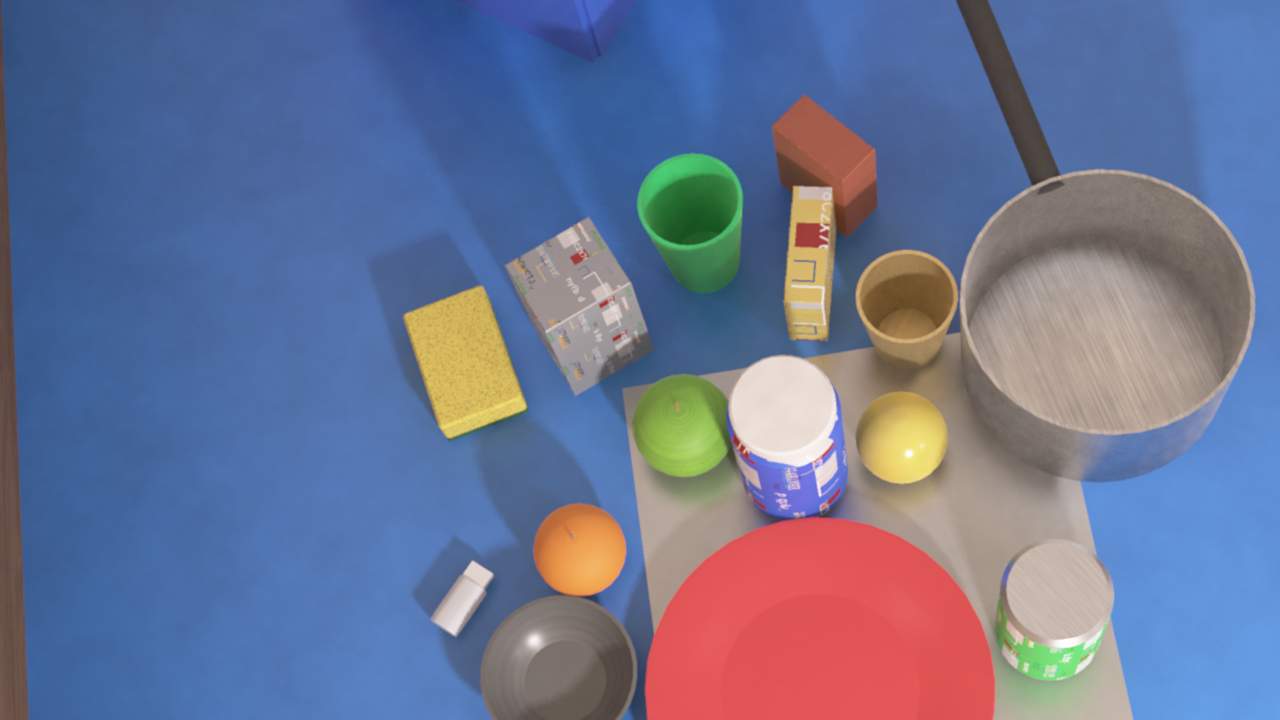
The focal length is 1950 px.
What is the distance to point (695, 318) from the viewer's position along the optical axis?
151.7 cm

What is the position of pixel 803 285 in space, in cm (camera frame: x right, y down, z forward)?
(12.0, -5.5, 143.2)

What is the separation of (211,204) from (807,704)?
2.104ft

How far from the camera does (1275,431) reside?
4.669 ft

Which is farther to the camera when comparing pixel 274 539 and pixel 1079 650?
pixel 274 539

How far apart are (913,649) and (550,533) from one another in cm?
27.3

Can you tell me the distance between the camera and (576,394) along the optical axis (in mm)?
1504

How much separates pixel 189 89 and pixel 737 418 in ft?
2.039

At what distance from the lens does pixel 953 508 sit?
1.434 metres

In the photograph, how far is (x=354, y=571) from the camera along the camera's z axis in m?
1.478

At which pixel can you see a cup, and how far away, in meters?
(694,216), 1.518 meters

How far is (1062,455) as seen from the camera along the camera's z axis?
138.3 cm

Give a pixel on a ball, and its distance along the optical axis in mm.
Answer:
(901, 437), 1391 mm

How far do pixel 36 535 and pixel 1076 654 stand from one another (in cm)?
79.5

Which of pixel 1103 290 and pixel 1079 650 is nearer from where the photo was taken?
pixel 1079 650

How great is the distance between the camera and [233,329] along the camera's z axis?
1567 millimetres

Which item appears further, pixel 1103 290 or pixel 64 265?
pixel 64 265

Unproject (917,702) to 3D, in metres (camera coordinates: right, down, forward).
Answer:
(0.196, 0.242, 1.382)

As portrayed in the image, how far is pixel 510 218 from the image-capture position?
5.150 feet
